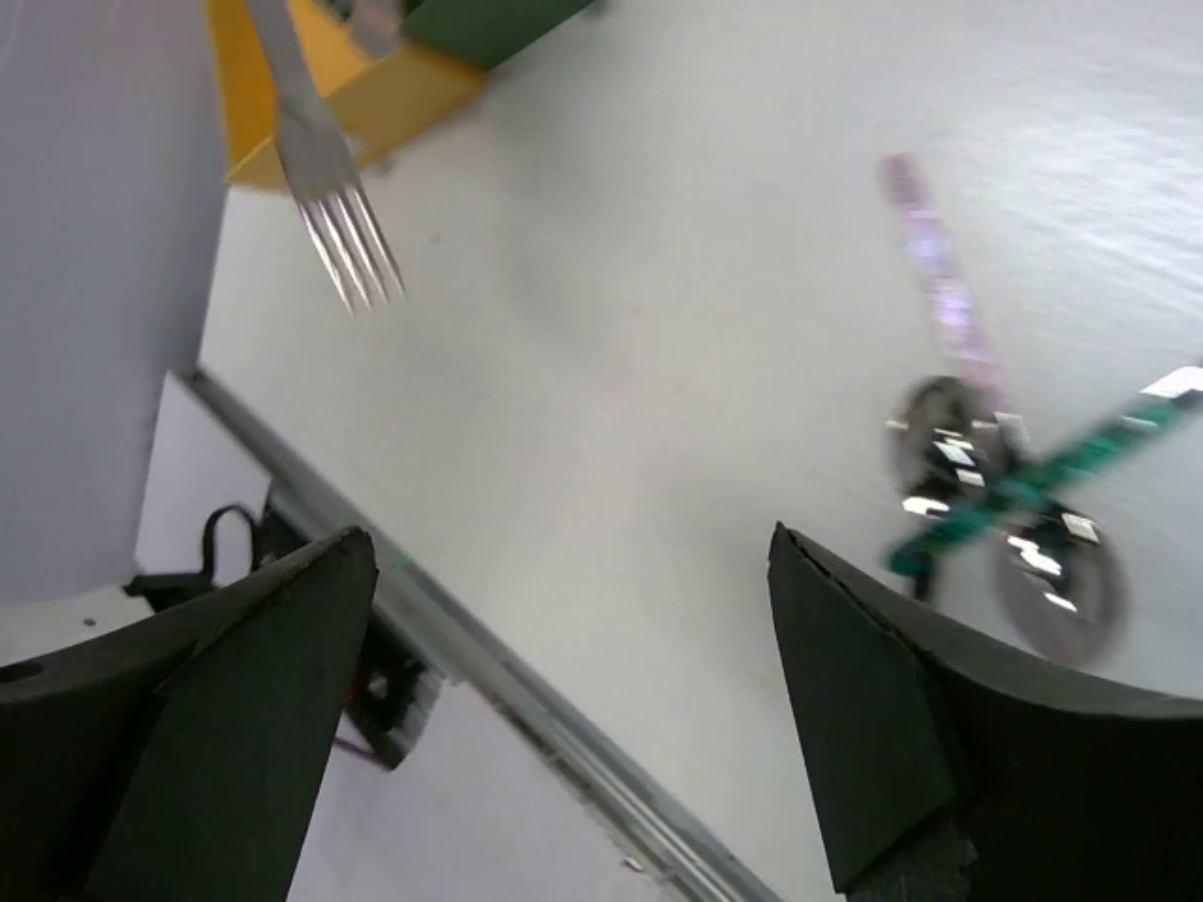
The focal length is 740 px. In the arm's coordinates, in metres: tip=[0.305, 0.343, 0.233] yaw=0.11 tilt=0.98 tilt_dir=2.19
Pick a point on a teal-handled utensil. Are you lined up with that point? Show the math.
Teal-handled utensil: at (1162, 404)
Going straight down, the gripper lands at: (876, 470)
Offset right in the image ≈ 0.100 m
Offset up in the image ≈ 0.029 m
Image right, in the arm's axes = (cos(yaw), sin(yaw)) = (cos(0.11), sin(0.11)) = (0.994, 0.110)
Image up, in the arm's axes = (-sin(yaw), cos(yaw)) = (-0.110, 0.994)
Move = offset right * image right + offset up * image up = 0.100 * (0.994, 0.110) + 0.029 * (-0.110, 0.994) = (0.096, 0.040) m
Goal = tip + move = (0.305, 0.343) + (0.096, 0.040) = (0.401, 0.383) m
Distance to move = sqrt(0.096^2 + 0.040^2) = 0.104 m
Lined up (within 0.02 m)? 0.104 >= 0.02, so no
